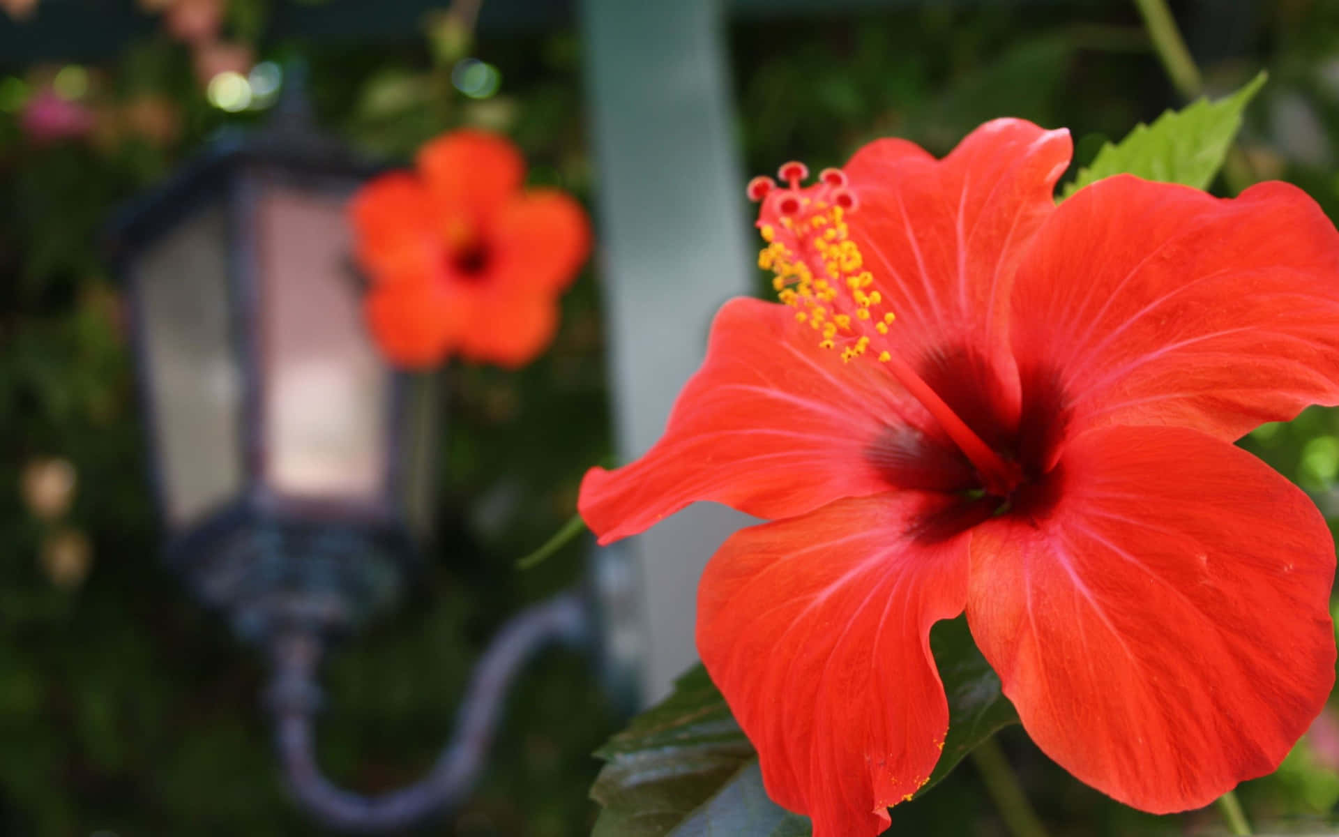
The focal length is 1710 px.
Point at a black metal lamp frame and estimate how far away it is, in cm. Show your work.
Pixel: (309, 543)
Endpoints: (202, 157), (411, 821)
Apparent size = √((411 − 202)² + (821 − 157)²) = 696 px
True size ≈ 38.6 cm
Distance from the camera = focal length × true size ÷ apparent size = 1710 × 38.6 ÷ 696 = 94.8 cm
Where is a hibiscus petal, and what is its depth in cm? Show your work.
Pixel: (775, 433)
Endpoints: (586, 476), (923, 409)
Apparent size = √((923 − 586)² + (476 − 409)²) = 344 px
True size ≈ 5.7 cm
Distance from the camera = focal length × true size ÷ apparent size = 1710 × 5.7 ÷ 344 = 28.3 cm
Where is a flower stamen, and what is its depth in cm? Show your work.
Pixel: (848, 296)
Endpoints: (762, 178), (998, 494)
Apparent size = √((998 − 762)² + (494 − 178)²) = 394 px
True size ≈ 6.6 cm
Distance from the camera = focal length × true size ÷ apparent size = 1710 × 6.6 ÷ 394 = 28.6 cm
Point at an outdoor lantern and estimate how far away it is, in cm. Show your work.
Pixel: (296, 438)
Endpoints: (205, 154), (414, 819)
Apparent size = √((414 − 205)² + (819 − 154)²) = 697 px
True size ≈ 39.8 cm
Distance from the camera = focal length × true size ÷ apparent size = 1710 × 39.8 ÷ 697 = 97.6 cm
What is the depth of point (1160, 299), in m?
0.258
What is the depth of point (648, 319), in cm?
79.5
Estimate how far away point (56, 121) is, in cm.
132.8
